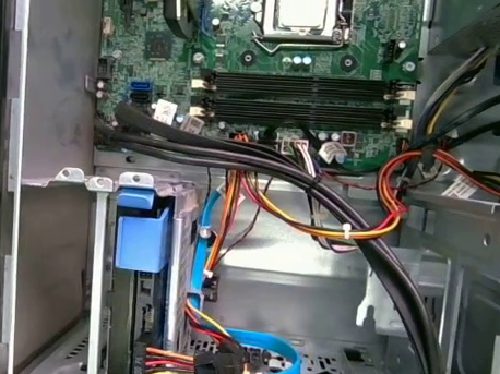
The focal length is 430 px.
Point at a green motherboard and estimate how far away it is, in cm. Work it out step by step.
Pixel: (268, 34)
Endpoints: (103, 27), (420, 52)
Size in pixels = √((420 - 103)² + (52 - 27)²) = 318 px
True size ≈ 24.2 cm
Distance from the camera = focal length × true size / size in pixels = 430 × 24.2 / 318 = 32.7 cm
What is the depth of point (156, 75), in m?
0.345
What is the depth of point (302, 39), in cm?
32.4
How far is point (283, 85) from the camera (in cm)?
32.6
